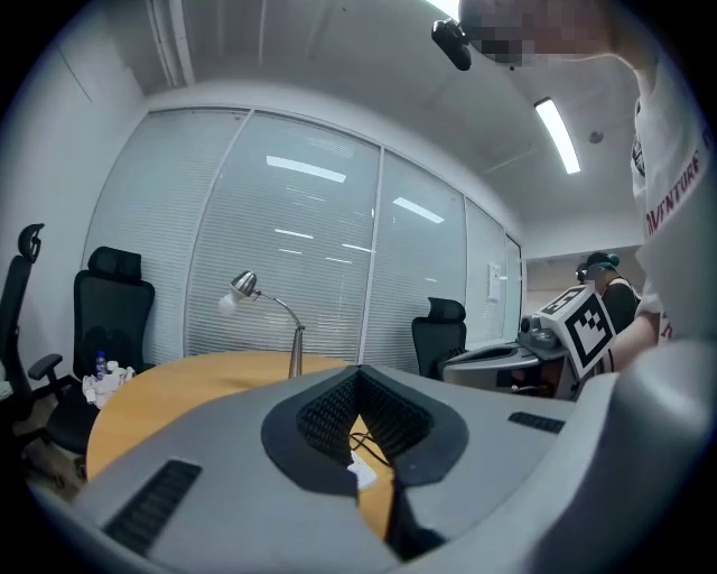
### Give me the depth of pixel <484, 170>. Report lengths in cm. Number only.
194.4

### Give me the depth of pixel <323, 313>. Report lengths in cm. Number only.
99.0

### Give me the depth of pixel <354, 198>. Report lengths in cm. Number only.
110.1

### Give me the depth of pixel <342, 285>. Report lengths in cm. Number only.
104.2

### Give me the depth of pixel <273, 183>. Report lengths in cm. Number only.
89.5

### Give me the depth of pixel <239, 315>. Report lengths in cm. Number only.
80.5

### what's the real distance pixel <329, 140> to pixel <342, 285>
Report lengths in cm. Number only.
110.7

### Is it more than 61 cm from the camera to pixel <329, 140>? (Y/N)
Y.

